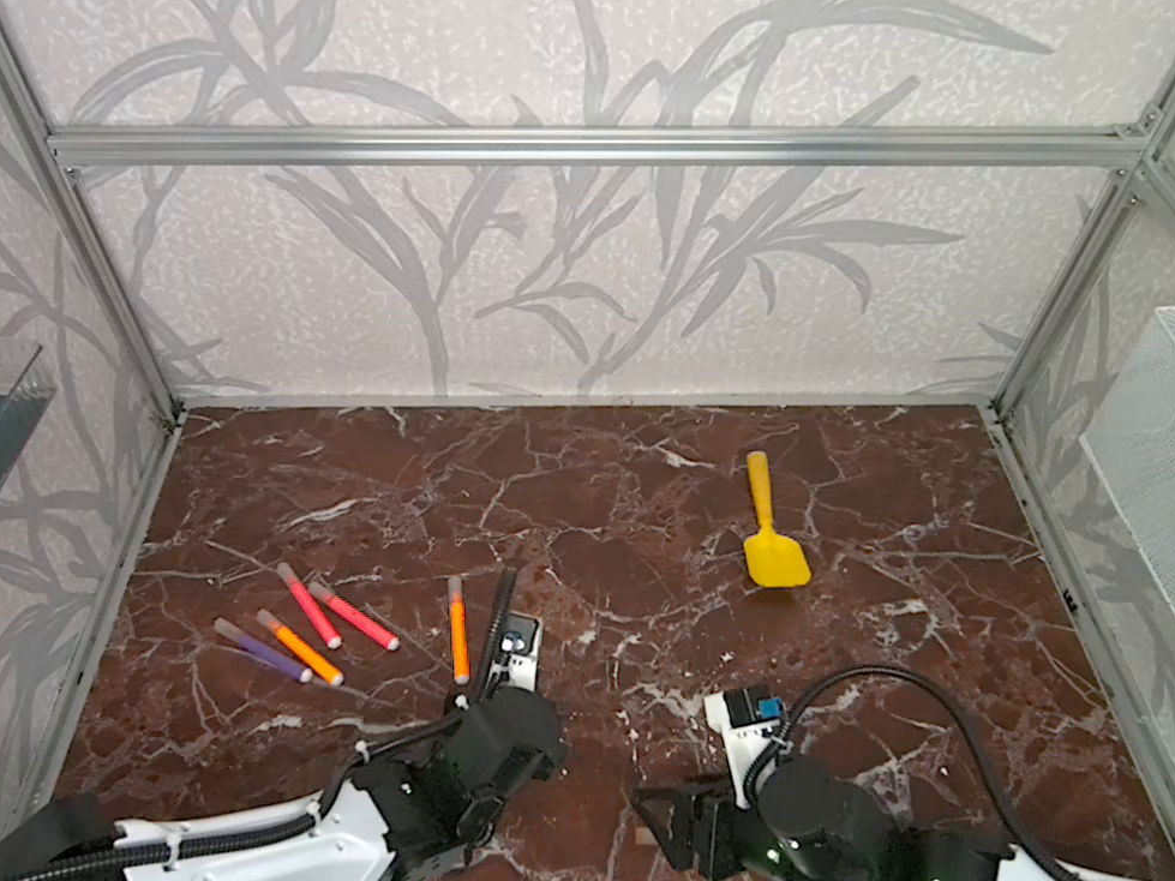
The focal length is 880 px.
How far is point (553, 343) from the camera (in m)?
1.213
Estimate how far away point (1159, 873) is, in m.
0.846
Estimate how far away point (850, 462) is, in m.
1.173
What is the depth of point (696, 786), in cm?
69.9
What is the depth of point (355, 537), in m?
1.097
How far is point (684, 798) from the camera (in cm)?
69.6
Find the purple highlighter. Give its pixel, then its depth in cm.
(227, 630), 100.1 cm
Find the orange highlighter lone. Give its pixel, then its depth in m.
(331, 673), 0.965 m
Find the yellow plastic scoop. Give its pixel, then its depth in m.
(774, 559), 1.060 m
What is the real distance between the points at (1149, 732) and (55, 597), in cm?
124.5
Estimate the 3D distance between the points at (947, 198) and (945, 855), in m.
0.770
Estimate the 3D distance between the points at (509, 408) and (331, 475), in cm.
26.2
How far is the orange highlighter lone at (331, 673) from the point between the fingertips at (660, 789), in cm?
38.6
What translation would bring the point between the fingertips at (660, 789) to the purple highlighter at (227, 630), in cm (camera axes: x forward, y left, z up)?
21.4, 46.4, 10.5
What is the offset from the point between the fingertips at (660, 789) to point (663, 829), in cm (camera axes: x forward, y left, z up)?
-5.8, 0.5, -1.3
